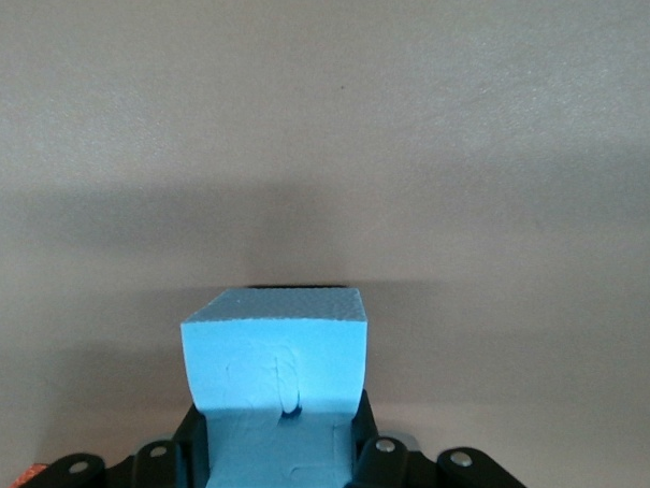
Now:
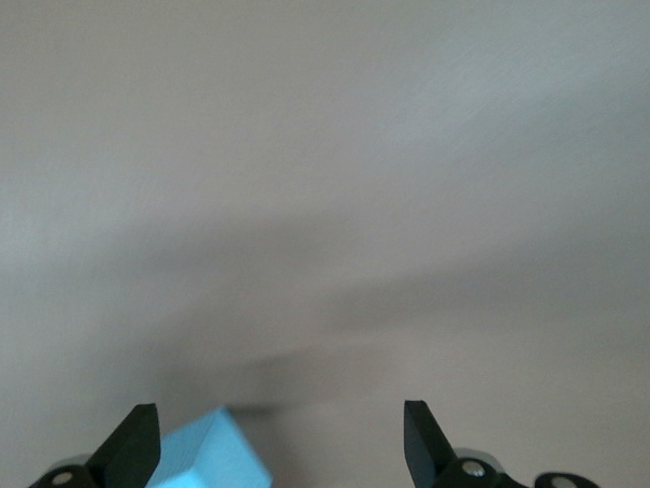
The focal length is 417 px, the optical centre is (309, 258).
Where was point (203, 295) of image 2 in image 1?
[379, 95]
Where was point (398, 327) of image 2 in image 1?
[633, 203]
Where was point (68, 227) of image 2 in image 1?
out of view
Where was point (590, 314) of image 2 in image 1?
out of view
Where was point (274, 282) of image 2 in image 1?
[486, 98]
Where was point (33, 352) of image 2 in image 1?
[111, 130]
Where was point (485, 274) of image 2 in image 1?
out of view
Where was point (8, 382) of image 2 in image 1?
[64, 167]
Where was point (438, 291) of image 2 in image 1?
out of view
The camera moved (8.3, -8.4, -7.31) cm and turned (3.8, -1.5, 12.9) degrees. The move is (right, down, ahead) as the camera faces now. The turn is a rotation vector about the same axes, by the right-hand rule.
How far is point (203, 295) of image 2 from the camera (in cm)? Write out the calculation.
In image 1: (379, 95)
Lens distortion: small
Corrected for the turn = (379, 95) rotated by (-3.8, 1.5, -12.9) degrees = (354, 113)
Parallax in y = 113 - 295 = -182 px
Pixels from centre = 113 - 258 = -145 px
Depth = (focal length · move down - pixels from centre · move ahead) / parallax = (417 · (-8.4) - (-145) · (-7.31)) / (-182) = (-3502.8 - 1059.95) / (-182) = -4562.75 / (-182) = 25.1 cm
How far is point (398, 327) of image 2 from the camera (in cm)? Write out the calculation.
In image 1: (633, 203)
Lens distortion: small
Corrected for the turn = (633, 203) rotated by (-3.8, 1.5, -12.9) degrees = (629, 157)
Parallax in x = 629 - 398 = 231 px
Pixels from centre = 629 - 309 = 320 px
Depth = (focal length · move right - pixels from centre · move ahead) / parallax = (417 · 8.3 - 320 · (-7.31)) / 231 = (3461.1 - (-2339.2)) / 231 = 5800.3 / 231 = 25.1 cm
